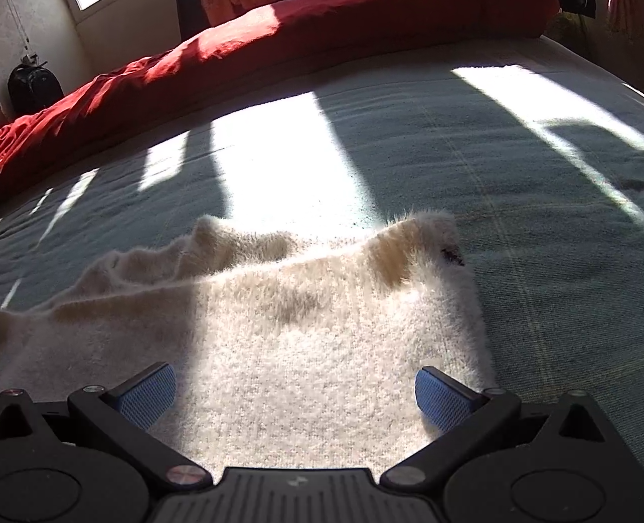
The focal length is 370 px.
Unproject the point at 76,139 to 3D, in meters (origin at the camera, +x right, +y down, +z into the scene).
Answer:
(-0.597, -0.312, 0.747)

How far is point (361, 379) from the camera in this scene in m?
0.17

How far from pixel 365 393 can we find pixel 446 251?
0.10m

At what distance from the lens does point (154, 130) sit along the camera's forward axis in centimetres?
71.2

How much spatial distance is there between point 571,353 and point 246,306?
7.87 inches

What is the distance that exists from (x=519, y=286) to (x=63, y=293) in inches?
16.34

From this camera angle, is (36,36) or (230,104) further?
(36,36)

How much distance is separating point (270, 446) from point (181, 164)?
471mm

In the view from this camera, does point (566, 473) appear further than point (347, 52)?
No

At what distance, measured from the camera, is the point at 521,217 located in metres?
0.27

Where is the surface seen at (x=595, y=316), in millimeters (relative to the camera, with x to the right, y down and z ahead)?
(177, 32, 193)

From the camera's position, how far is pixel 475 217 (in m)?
0.28

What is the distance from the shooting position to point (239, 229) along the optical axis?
297mm

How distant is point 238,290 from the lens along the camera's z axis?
22.9cm

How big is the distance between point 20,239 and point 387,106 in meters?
0.68

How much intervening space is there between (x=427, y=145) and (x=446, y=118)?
0.07m

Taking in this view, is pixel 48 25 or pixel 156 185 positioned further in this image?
pixel 48 25

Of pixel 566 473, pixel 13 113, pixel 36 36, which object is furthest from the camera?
pixel 36 36

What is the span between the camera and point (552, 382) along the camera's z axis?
17.4cm

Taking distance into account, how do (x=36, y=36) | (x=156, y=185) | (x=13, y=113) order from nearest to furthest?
(x=156, y=185), (x=13, y=113), (x=36, y=36)

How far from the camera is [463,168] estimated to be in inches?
12.93

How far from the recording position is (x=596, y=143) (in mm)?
325

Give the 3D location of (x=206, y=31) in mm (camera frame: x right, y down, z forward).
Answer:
(-320, -677, 907)
